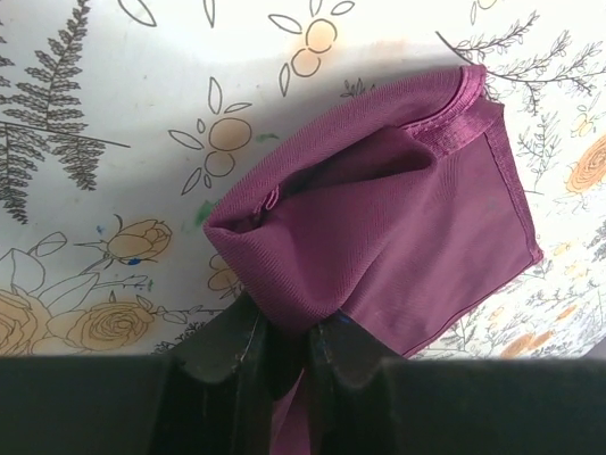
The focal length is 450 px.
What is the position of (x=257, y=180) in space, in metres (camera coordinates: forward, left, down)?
(0.125, 0.013, -0.013)

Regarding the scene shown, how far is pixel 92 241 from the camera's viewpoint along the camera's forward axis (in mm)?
130

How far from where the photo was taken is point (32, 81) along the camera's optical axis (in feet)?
0.314

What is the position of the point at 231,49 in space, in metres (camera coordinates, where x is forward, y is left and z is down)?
(0.112, 0.018, -0.045)

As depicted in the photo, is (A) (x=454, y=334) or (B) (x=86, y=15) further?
(A) (x=454, y=334)

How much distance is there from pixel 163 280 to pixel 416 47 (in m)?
0.112

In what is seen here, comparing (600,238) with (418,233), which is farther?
(600,238)

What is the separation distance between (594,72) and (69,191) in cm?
20.4

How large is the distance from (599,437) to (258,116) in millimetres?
113

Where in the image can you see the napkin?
(404, 212)

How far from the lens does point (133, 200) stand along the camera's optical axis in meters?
0.127

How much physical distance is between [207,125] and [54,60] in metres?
0.040

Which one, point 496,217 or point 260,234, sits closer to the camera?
point 260,234

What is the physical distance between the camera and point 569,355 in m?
0.527

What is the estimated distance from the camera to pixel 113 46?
99 millimetres

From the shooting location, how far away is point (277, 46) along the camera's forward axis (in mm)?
117

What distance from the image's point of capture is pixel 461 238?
22.1cm

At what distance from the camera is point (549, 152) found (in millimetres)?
213
